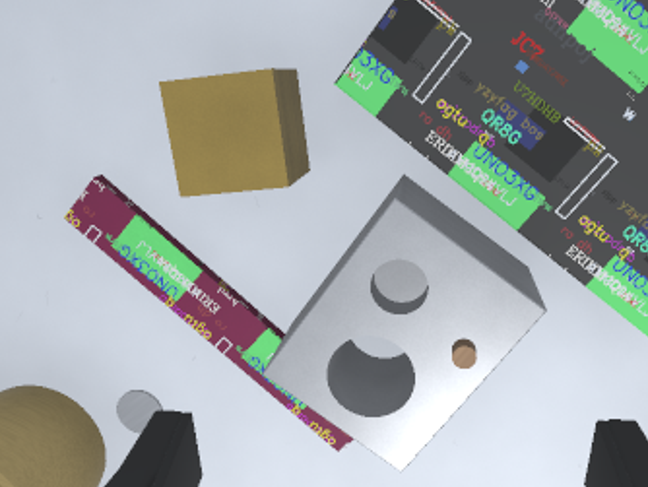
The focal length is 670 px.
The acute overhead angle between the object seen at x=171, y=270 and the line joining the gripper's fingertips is 42 deg.
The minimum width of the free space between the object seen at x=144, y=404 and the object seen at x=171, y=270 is 4.3 cm.
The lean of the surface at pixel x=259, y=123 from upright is 90 deg.
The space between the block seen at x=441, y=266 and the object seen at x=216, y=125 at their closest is 3.1 cm.
